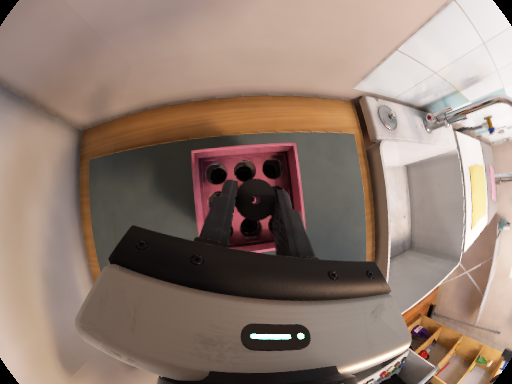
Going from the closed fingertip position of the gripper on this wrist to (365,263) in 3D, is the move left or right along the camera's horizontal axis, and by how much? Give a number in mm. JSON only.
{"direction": "right", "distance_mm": 52}

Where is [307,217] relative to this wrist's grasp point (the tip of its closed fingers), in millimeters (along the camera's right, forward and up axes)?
(98, 181, -45)

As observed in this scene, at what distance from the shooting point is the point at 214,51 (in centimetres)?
20.4

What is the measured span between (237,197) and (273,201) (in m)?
0.028

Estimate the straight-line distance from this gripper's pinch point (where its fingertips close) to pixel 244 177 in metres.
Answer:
0.166

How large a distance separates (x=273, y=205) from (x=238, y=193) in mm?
28

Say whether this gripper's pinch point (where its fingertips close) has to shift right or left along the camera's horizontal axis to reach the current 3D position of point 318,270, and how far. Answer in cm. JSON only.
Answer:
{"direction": "right", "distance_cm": 2.5}

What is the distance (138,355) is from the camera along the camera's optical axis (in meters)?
0.024

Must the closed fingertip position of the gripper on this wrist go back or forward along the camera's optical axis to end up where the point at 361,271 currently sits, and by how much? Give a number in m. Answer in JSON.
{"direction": "back", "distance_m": 0.087}

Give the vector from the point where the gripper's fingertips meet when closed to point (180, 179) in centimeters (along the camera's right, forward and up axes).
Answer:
(-13.4, 15.6, 2.5)

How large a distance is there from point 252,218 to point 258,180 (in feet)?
0.096

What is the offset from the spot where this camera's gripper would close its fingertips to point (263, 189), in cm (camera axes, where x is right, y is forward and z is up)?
(0.7, -1.3, 0.5)

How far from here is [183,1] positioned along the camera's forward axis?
0.107 meters

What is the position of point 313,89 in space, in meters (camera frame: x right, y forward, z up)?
(0.121, 0.333, 0.216)

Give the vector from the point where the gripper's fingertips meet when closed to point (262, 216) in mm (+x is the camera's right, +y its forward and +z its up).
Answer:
(6, -14, -16)

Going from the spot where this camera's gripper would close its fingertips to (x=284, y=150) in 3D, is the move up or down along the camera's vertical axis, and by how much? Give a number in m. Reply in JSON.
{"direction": "up", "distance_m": 0.052}

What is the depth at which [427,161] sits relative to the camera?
1.869 ft

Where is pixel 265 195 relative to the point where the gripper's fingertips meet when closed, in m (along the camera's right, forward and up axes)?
(0.008, -0.013, 0.000)

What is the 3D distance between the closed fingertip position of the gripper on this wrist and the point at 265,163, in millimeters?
100

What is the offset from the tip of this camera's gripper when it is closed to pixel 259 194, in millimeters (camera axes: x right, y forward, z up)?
(4, -13, 1)
